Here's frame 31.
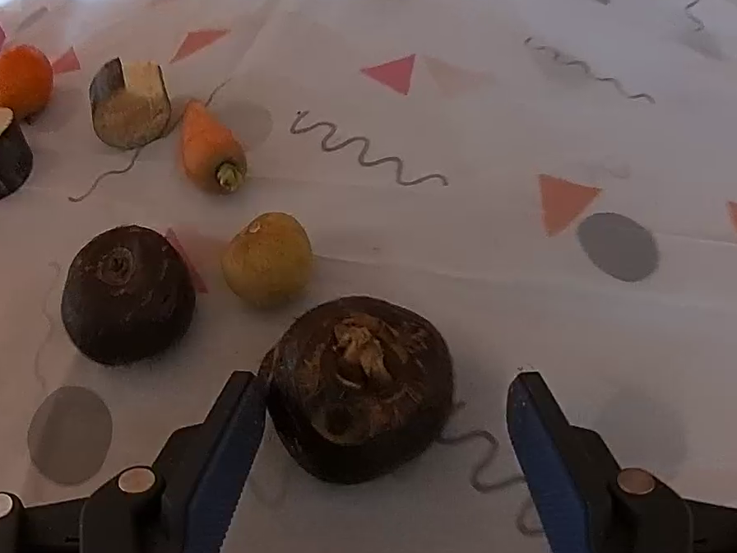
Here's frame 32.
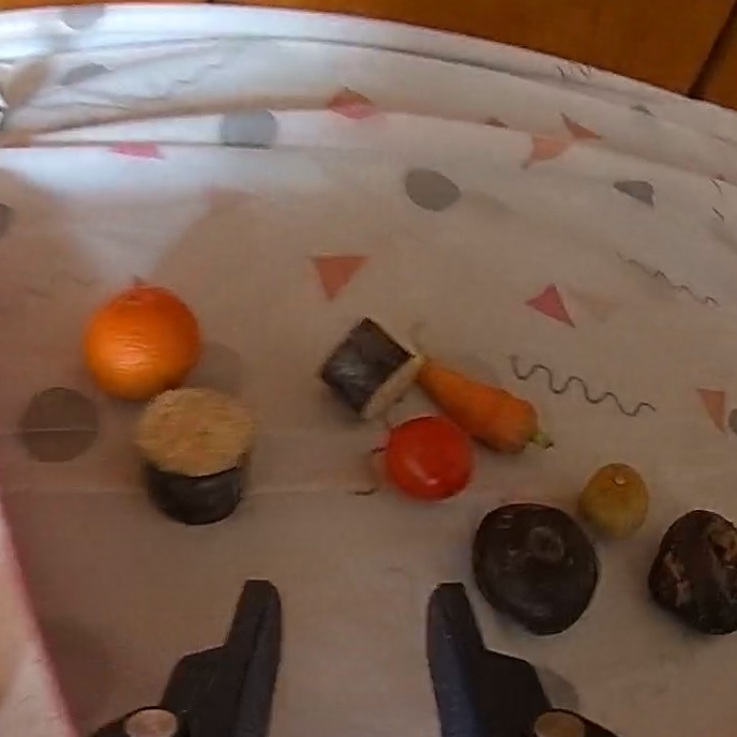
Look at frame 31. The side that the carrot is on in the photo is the left.
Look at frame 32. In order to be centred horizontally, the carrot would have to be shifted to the left.
